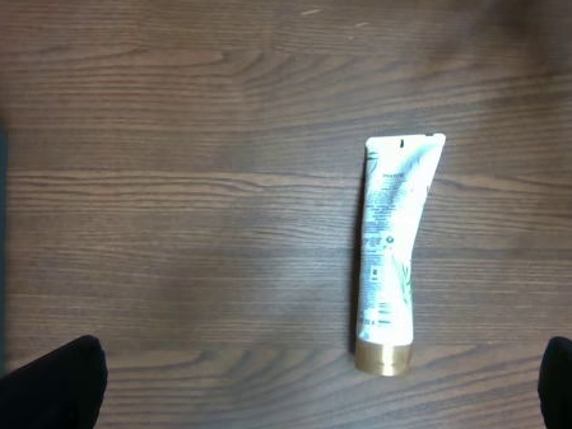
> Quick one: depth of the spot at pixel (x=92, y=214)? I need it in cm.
about 39.3 cm
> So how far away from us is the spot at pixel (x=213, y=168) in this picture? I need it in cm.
about 39.9 cm
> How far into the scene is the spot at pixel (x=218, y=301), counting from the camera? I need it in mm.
about 383 mm
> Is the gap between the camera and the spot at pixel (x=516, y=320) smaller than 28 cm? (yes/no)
no
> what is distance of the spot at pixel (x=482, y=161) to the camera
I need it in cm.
about 40.1 cm
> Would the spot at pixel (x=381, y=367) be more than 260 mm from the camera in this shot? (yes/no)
yes
